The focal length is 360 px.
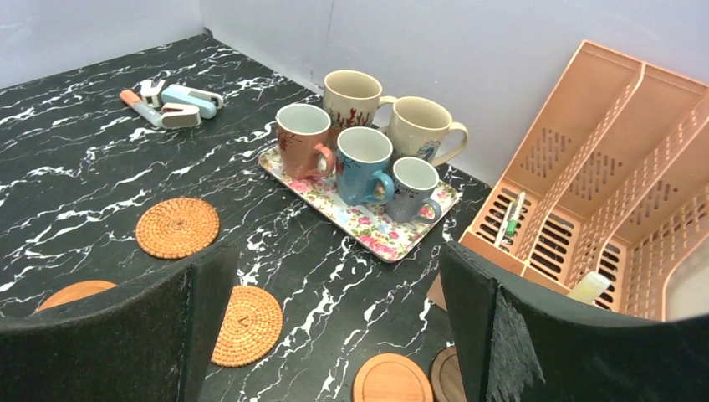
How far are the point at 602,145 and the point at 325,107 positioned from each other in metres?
0.437

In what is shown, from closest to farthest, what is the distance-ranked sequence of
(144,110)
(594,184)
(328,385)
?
(328,385)
(594,184)
(144,110)

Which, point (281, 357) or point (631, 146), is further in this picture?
point (631, 146)

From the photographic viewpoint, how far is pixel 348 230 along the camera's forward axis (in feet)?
1.771

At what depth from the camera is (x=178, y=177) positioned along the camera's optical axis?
0.567m

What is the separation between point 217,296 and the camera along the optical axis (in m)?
0.129

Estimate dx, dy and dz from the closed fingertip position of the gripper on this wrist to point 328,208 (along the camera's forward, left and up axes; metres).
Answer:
(0.423, 0.033, 0.012)

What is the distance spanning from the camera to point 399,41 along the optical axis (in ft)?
2.180

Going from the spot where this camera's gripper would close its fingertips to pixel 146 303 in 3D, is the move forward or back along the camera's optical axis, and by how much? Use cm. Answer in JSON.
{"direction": "back", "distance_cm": 6.5}

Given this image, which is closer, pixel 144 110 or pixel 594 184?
pixel 594 184

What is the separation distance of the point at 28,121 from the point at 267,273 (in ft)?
1.635

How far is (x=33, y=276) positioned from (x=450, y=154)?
59.1 centimetres

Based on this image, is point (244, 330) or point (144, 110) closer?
point (244, 330)

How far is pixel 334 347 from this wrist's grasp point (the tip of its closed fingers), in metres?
0.314

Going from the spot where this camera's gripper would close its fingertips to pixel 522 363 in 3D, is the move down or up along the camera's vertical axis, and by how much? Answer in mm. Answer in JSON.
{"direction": "down", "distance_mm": 17}

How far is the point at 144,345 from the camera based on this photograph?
83mm

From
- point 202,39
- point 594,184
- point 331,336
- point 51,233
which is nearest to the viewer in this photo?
point 331,336

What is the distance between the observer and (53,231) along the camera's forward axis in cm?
46.5

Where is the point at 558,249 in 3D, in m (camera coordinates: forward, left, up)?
(0.593, -0.335, -0.074)

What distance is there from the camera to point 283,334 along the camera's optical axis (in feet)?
1.395

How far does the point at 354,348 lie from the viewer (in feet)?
1.403

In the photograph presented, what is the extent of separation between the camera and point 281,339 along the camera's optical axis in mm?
421

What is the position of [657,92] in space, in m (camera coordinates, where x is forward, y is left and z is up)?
(0.484, -0.408, 0.151)

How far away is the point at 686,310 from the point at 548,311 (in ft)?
1.708

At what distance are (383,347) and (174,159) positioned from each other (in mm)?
442

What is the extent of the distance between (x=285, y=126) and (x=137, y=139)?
0.270 meters

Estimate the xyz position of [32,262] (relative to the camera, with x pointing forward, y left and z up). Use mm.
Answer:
(433, 390, -70)
